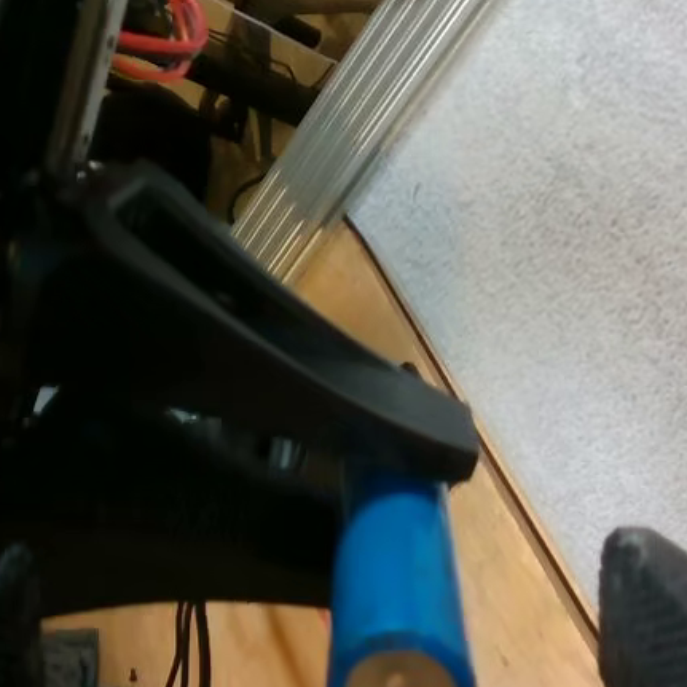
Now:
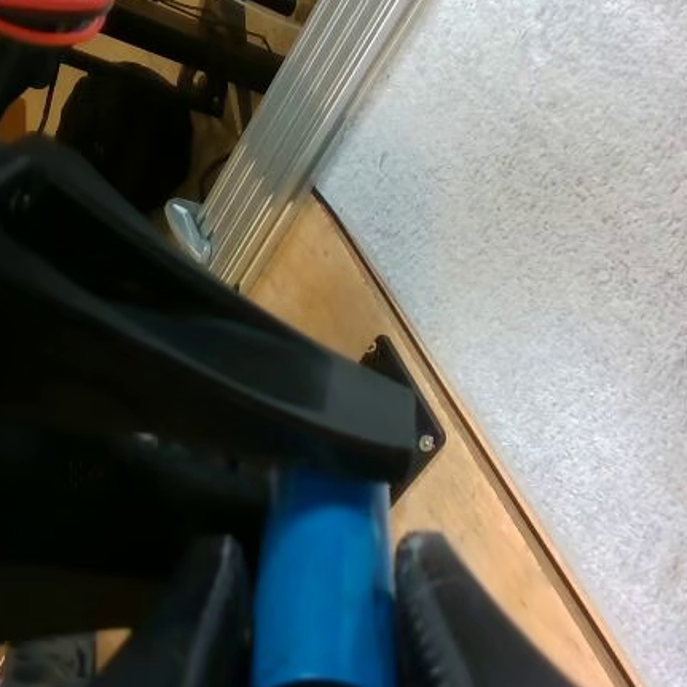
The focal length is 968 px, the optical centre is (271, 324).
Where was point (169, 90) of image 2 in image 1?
[190, 113]
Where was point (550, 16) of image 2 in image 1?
[591, 62]
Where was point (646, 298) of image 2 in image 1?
[676, 339]
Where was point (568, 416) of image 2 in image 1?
[594, 451]
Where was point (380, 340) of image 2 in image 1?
[406, 367]
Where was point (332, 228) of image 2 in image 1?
[361, 256]
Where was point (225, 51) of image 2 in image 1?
[250, 78]
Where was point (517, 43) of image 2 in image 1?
[556, 86]
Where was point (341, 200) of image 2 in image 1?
[373, 228]
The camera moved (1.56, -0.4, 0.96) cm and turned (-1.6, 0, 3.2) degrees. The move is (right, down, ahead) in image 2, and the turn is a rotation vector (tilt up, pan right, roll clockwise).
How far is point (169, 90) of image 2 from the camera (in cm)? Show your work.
Match in image 1: (190, 113)
Lens distortion: small
With the camera's turn undone = (190, 113) rotated by (1.6, 0, -3.2) degrees = (177, 89)
Shift in x = 177 - 169 = 8 px, too small to triangulate
Depth ≈ 213.5 cm
